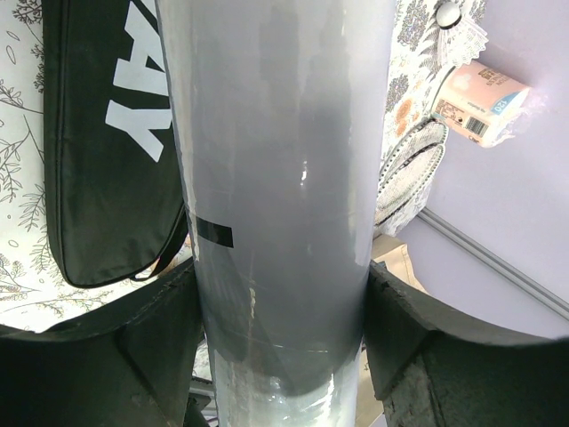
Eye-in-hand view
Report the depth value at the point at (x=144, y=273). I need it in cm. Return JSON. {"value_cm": 34.9}
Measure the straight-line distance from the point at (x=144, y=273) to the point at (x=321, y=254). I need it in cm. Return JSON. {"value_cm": 30.1}
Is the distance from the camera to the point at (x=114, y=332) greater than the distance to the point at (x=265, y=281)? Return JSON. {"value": false}
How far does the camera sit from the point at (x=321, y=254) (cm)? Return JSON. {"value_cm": 9.4}
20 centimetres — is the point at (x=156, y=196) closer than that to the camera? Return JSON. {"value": false}
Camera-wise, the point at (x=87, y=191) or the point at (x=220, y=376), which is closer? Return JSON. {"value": "point at (x=220, y=376)"}
